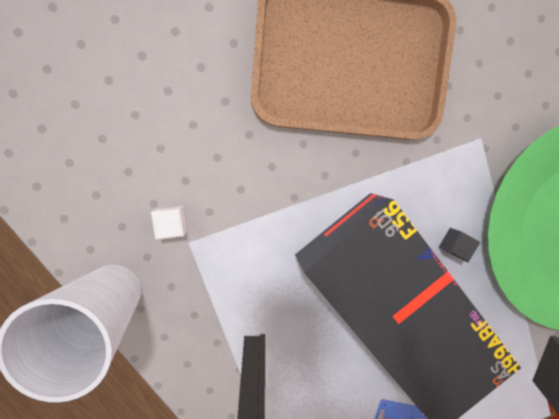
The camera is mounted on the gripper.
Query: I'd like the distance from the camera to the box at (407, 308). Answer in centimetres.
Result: 30.6 centimeters
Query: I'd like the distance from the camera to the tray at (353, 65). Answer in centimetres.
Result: 33.1 centimeters
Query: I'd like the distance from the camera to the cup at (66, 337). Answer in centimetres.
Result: 28.9 centimeters
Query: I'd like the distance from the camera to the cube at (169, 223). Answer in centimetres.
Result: 31.4 centimeters
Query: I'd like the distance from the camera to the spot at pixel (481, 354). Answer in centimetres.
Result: 31.8 centimeters
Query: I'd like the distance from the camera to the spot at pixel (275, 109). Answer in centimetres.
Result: 33.0 centimeters
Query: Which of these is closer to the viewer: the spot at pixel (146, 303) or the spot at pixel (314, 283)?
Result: the spot at pixel (314, 283)
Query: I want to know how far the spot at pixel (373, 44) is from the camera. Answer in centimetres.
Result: 33.0 centimeters
